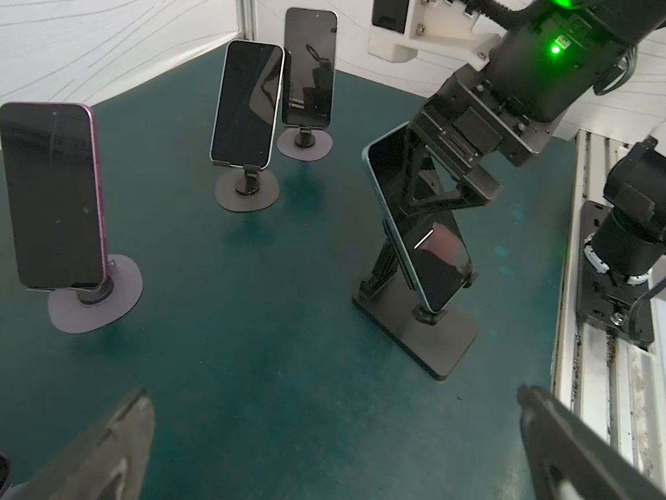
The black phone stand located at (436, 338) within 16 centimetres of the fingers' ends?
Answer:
No
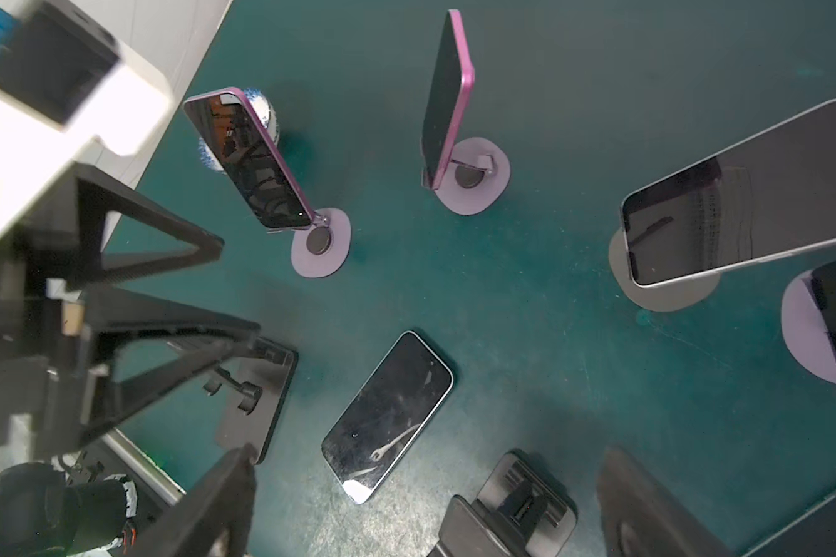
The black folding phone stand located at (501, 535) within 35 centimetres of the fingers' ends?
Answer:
Yes
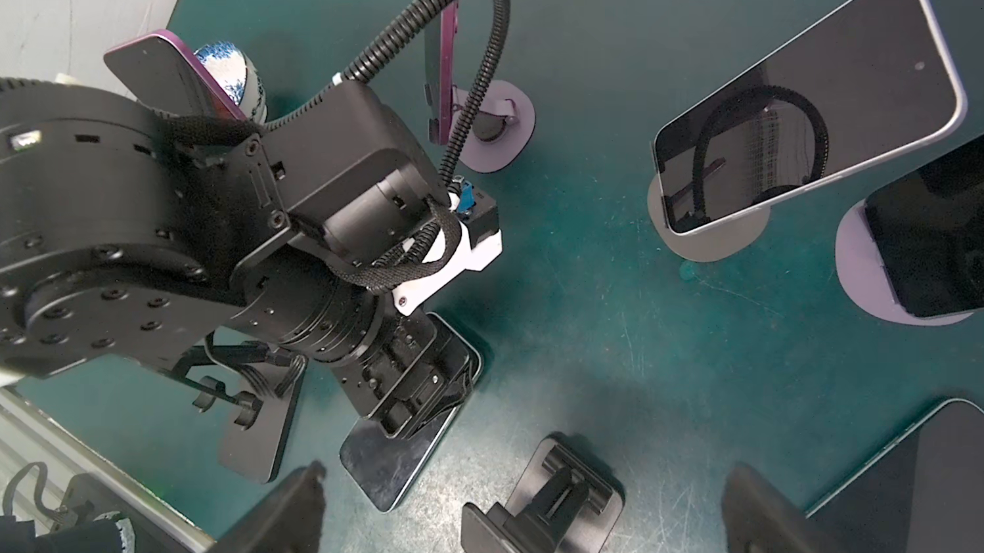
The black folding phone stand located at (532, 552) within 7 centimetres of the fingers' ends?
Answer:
No
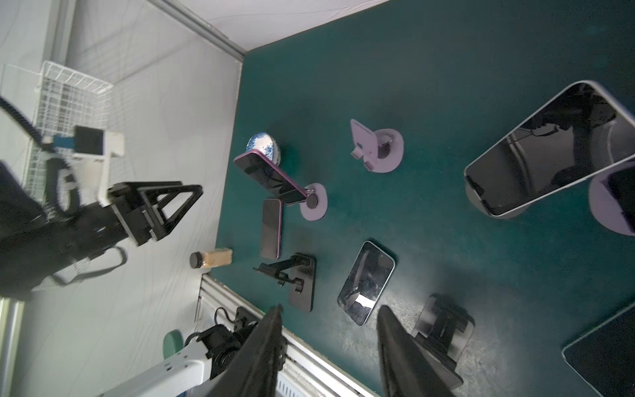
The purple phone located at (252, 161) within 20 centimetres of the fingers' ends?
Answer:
No
